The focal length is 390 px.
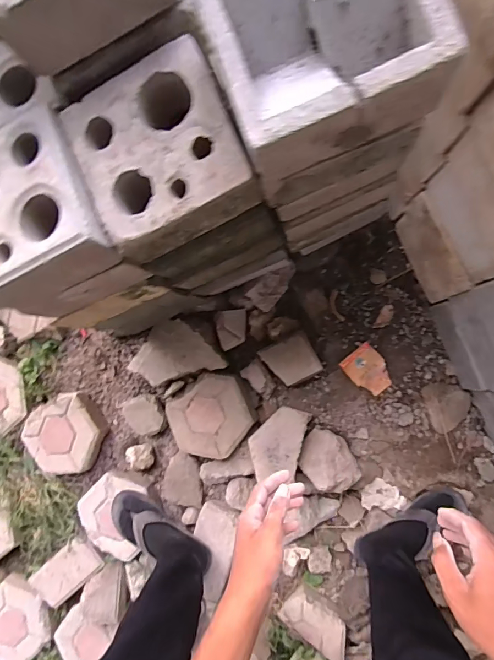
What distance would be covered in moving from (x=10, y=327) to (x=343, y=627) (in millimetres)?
1129

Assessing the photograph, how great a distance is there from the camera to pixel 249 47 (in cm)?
41.8

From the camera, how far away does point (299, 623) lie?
0.927 metres

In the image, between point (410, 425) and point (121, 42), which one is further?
point (410, 425)

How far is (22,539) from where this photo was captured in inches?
41.47

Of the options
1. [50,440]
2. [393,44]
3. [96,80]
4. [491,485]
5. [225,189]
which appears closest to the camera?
[393,44]

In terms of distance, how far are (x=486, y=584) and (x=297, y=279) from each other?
0.684 m

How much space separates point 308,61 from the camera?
0.411 metres

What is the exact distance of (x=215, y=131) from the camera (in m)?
0.464

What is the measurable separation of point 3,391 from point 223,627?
0.921 meters

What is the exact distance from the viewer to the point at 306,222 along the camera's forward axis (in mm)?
686

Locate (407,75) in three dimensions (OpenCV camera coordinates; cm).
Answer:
(14.0, -22.2, 34.3)

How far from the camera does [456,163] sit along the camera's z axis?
0.602m

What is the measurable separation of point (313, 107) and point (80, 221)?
295 mm

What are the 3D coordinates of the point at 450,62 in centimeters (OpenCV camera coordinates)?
(17.8, -23.4, 34.4)

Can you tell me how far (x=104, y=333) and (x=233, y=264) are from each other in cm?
49.8

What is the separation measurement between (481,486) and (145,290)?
854 mm

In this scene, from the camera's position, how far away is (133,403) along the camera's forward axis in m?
0.974

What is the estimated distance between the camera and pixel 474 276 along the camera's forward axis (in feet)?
2.251

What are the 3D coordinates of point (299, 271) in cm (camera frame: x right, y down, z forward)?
(12.6, -14.0, 94.1)

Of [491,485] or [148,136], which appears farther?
[491,485]

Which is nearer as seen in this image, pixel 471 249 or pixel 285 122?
pixel 285 122

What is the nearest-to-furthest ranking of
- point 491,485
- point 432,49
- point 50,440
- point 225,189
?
point 432,49, point 225,189, point 491,485, point 50,440
